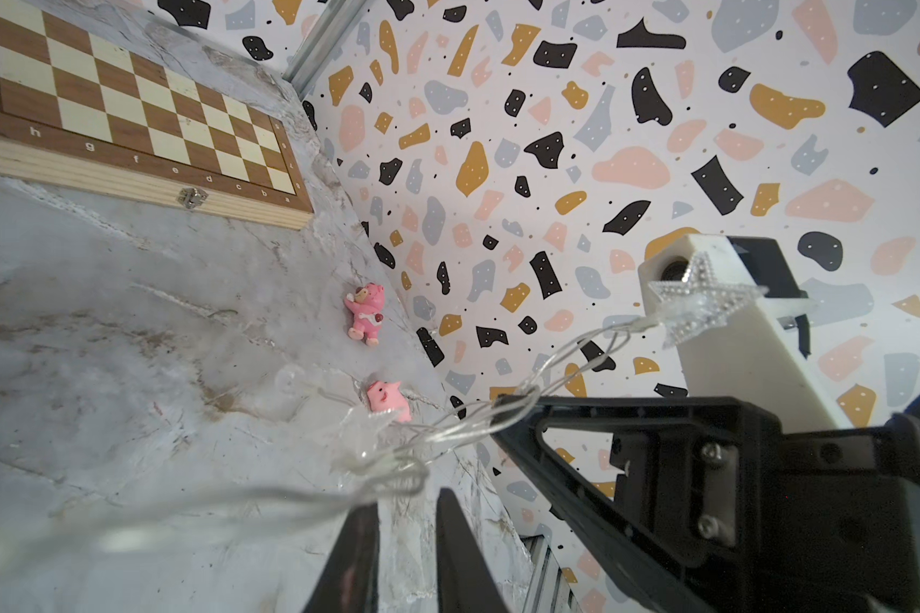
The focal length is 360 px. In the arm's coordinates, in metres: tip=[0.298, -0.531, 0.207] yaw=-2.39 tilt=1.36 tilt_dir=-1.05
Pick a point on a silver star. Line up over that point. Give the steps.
Silver star: pixel (705, 301)
Where the gripper would land: (145, 599)
Offset right in the picture ≈ 0.079 m
Offset up in the picture ≈ 0.070 m
Picture right, in the arm's axes = (cos(yaw), sin(yaw)) = (cos(-2.39), sin(-2.39)) = (-0.731, -0.683)
Picture up, in the arm's axes = (-sin(yaw), cos(yaw)) = (0.683, -0.731)
Move = offset right · picture right + offset up · picture up = 0.079 · (-0.731, -0.683) + 0.070 · (0.683, -0.731) = (-0.010, -0.105) m
Goal = tip + move = (0.298, -0.531) + (-0.010, -0.105) = (0.288, -0.636) m
Length of the move = √((-0.010)² + (-0.105)²) = 0.105 m
Lined up before the move (within 0.02 m)? 0.105 ≥ 0.02, so no
